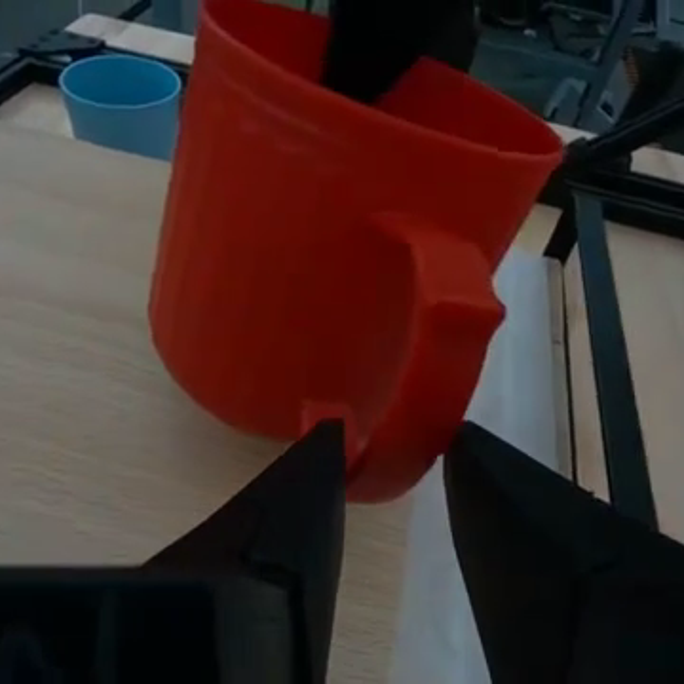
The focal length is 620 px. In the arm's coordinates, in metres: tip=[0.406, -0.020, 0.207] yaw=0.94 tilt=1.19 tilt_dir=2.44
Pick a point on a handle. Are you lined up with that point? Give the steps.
Handle: pixel (456, 306)
Going straight down, the gripper lands at: (406, 455)
Gap right in the image ≈ 0.002 m
Gap up in the image ≈ 0.006 m
Image right, in the arm's axes = (cos(yaw), sin(yaw)) = (cos(0.94), sin(0.94)) = (0.590, 0.808)
Image up, in the arm's axes = (-sin(yaw), cos(yaw)) = (-0.808, 0.590)
Move = gap right × image right + gap up × image up = 0.002 × (0.590, 0.808) + 0.006 × (-0.808, 0.590) = (-0.004, 0.005) m
Goal = tip + move = (0.406, -0.020) + (-0.004, 0.005) = (0.402, -0.015) m
Length of the move = √((-0.004)² + 0.005²) = 0.006 m
Lined up (within 0.02 m)? 0.006 < 0.02, so yes
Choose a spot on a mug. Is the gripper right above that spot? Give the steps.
Mug: pixel (348, 208)
Going straight down, the gripper lands at: (406, 455)
Gap right in the image ≈ -0.015 m
Gap up in the image ≈ 0.034 m
Image right, in the arm's axes = (cos(yaw), sin(yaw)) = (cos(0.94), sin(0.94)) = (0.590, 0.808)
Image up, in the arm's axes = (-sin(yaw), cos(yaw)) = (-0.808, 0.590)
Move = gap right × image right + gap up × image up = -0.015 × (0.590, 0.808) + 0.034 × (-0.808, 0.590) = (-0.036, 0.008) m
Goal = tip + move = (0.406, -0.020) + (-0.036, 0.008) = (0.370, -0.012) m
Length of the move = √((-0.036)² + 0.008²) = 0.037 m
Lined up (within 0.02 m)? 0.037 ≥ 0.02, so no
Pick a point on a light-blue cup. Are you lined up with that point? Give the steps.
Light-blue cup: pixel (120, 88)
Going straight down, the gripper lands at: (406, 455)
Gap right in the image ≈ -0.161 m
Gap up in the image ≈ 0.380 m
Image right, in the arm's axes = (cos(yaw), sin(yaw)) = (cos(0.94), sin(0.94)) = (0.590, 0.808)
Image up, in the arm's axes = (-sin(yaw), cos(yaw)) = (-0.808, 0.590)
Move = gap right × image right + gap up × image up = -0.161 × (0.590, 0.808) + 0.380 × (-0.808, 0.590) = (-0.402, 0.094) m
Goal = tip + move = (0.406, -0.020) + (-0.402, 0.094) = (0.004, 0.074) m
Length of the move = √((-0.402)² + 0.094²) = 0.413 m
Lined up (within 0.02 m)? 0.413 ≥ 0.02, so no
